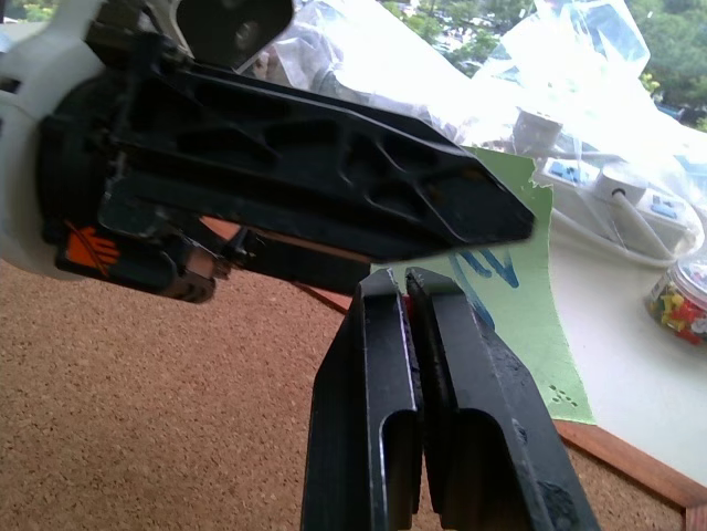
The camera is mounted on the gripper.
Compute the depth of the surface at x=366, y=139 in camera coordinates. Give it in mm. 80
If you measured from the camera, would the surface at x=367, y=28 or the surface at x=404, y=141 be closer? surface at x=404, y=141
Camera distance of the surface at x=360, y=350 (mm)? 67
how about the surface at x=687, y=300, is it farther than 500 millimetres from the camera
Answer yes or no. No.
I want to know how far the surface at x=366, y=139 is from the surface at x=404, y=141. Give it in mm. 7
